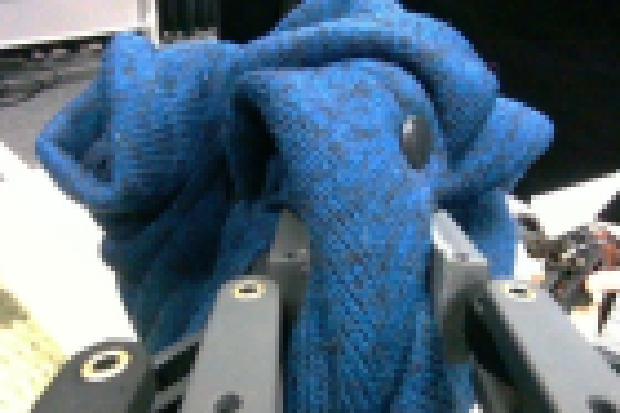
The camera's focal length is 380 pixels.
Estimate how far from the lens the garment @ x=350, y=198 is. Approx. 7.4cm.
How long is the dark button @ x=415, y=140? Approx. 1.2cm.
